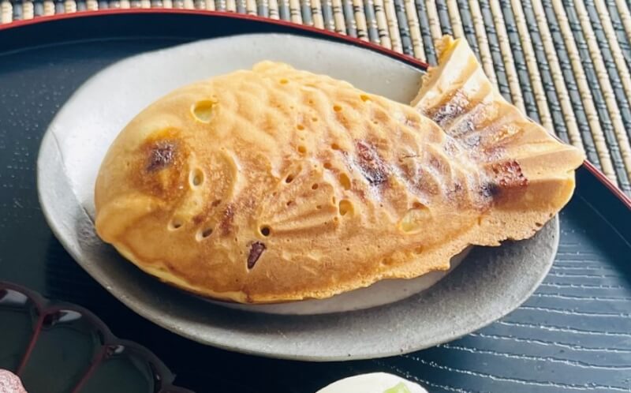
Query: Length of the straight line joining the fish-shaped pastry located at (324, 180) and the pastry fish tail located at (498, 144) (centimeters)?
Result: 6 centimetres.
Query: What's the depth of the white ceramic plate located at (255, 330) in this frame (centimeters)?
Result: 37 centimetres.
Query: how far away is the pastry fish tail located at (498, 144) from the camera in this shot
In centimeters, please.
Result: 40 centimetres.
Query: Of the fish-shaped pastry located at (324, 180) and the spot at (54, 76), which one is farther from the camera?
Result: The spot at (54, 76).
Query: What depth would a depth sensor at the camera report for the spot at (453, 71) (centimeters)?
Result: 42 centimetres.
